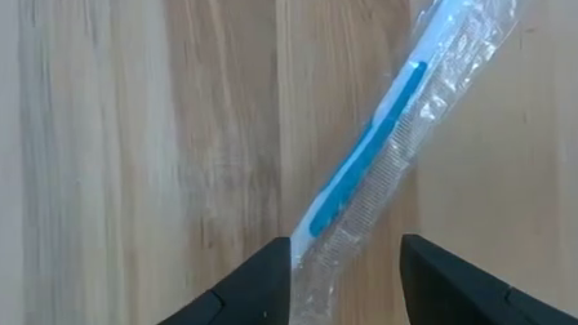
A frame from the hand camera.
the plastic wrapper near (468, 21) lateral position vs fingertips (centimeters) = right by 4.0
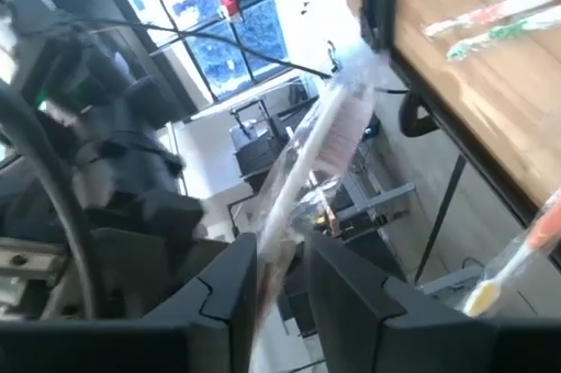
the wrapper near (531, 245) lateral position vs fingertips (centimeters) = right by 18.5
